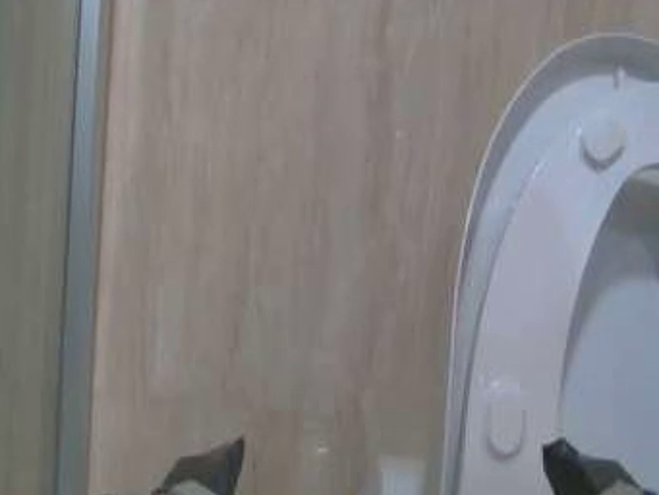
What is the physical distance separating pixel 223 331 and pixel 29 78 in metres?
0.339

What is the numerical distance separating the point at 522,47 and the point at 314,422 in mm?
491

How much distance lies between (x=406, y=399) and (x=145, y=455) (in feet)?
1.201

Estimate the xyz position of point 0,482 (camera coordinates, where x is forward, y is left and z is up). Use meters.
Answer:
(0.792, 0.402, -0.217)

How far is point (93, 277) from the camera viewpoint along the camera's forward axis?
84.3 cm

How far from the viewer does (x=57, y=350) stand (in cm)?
82.2

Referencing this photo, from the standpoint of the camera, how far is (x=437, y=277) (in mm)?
879

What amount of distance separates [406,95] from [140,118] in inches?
14.06

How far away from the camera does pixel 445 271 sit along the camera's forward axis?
874mm

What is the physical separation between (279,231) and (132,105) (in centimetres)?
22.9

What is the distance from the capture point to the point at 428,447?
89.5 centimetres

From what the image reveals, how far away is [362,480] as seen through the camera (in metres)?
0.893

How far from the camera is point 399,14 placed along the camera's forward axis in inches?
33.60

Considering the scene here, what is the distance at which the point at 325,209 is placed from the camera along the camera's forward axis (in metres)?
0.865

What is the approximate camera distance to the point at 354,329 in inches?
34.59

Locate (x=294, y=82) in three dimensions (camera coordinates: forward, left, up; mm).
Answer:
(854, 46, 166)

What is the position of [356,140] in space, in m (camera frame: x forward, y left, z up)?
(0.860, -0.038, 0.109)

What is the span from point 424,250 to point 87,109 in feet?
1.513
